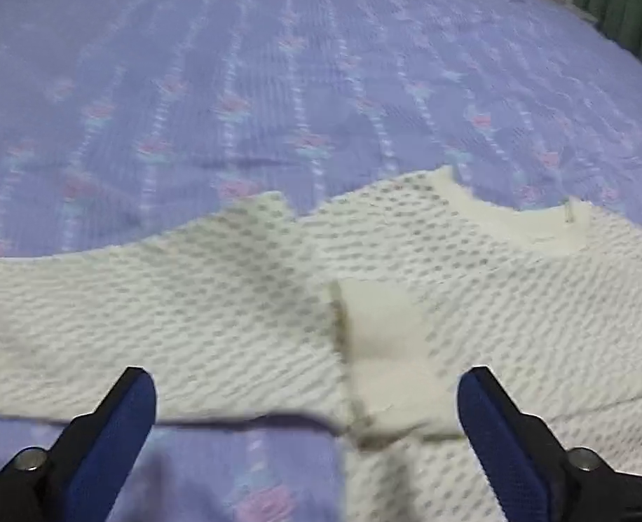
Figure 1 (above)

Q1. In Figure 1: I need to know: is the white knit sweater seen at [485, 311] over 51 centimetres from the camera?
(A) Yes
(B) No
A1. B

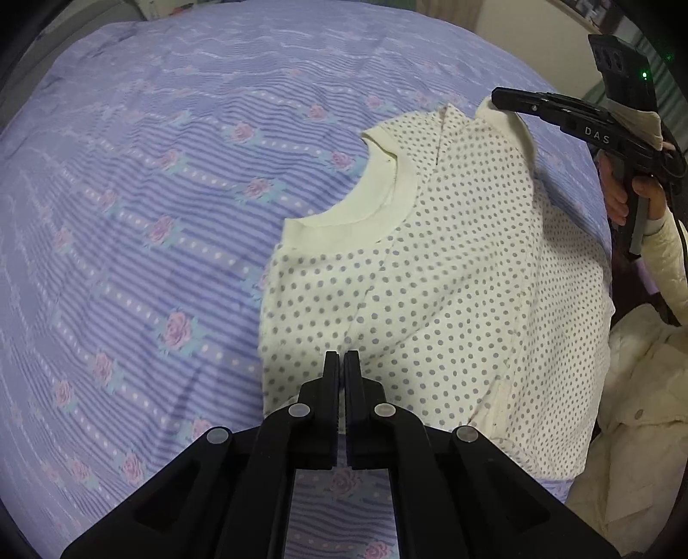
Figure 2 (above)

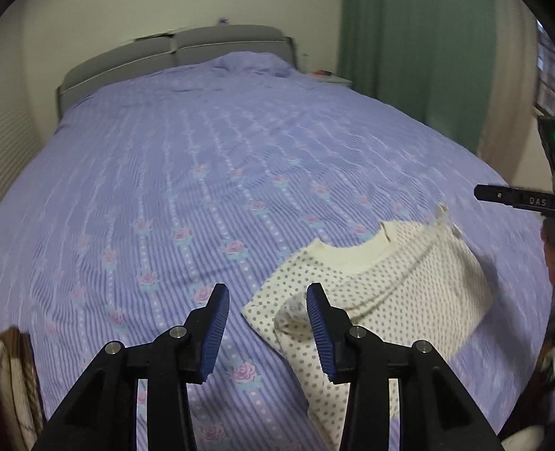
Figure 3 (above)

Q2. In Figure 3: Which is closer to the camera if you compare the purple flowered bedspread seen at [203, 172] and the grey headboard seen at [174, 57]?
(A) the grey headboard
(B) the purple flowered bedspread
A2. B

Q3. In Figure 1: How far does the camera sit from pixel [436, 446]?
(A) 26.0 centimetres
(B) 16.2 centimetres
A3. B

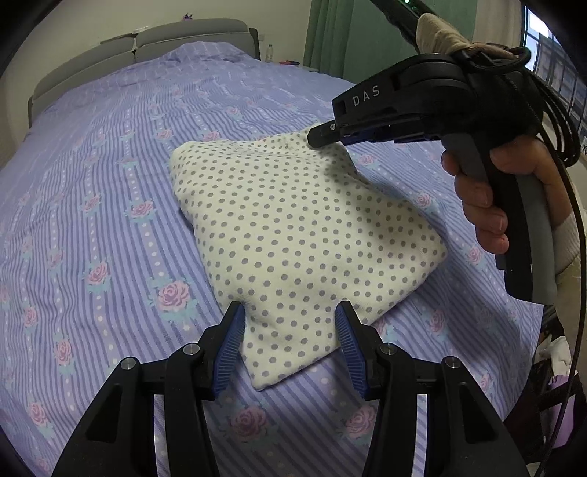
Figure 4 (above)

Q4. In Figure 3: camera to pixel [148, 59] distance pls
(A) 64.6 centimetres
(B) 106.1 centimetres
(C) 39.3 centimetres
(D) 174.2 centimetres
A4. B

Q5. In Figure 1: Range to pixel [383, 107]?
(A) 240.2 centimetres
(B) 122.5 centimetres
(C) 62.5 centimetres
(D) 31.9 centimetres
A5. D

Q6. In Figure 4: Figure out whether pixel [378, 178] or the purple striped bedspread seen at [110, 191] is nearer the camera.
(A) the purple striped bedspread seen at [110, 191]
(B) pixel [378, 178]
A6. A

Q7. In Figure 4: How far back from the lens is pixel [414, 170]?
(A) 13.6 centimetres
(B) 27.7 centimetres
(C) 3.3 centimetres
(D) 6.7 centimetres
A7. B

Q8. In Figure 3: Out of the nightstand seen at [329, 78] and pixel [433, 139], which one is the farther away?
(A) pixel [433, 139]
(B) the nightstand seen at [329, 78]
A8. B

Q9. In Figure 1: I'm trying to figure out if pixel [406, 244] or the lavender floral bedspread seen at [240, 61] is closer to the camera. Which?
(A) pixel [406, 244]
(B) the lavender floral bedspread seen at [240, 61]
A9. A

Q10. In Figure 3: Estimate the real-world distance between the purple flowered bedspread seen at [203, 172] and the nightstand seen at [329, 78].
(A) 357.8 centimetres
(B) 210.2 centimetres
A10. B

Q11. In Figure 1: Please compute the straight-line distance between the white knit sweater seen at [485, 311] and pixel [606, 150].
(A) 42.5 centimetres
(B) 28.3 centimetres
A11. B

